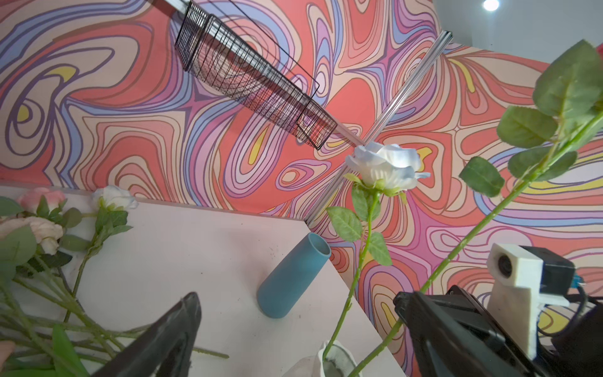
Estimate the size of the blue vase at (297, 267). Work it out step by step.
Physical size ≈ 22.6 cm
Edges: (263, 312), (321, 237)
Size in pixels = √((321 - 263)² + (312 - 237)²) = 95 px
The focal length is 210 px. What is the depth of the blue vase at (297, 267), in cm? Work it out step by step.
Distance from the camera = focal length · physical size / size in pixels = 210 · 22.6 / 95 = 50.0 cm
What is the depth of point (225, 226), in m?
0.68
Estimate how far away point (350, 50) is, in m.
0.69
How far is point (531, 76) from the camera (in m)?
0.64
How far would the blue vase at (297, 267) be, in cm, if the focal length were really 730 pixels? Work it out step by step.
Distance from the camera = focal length · physical size / size in pixels = 730 · 22.6 / 95 = 173.7 cm
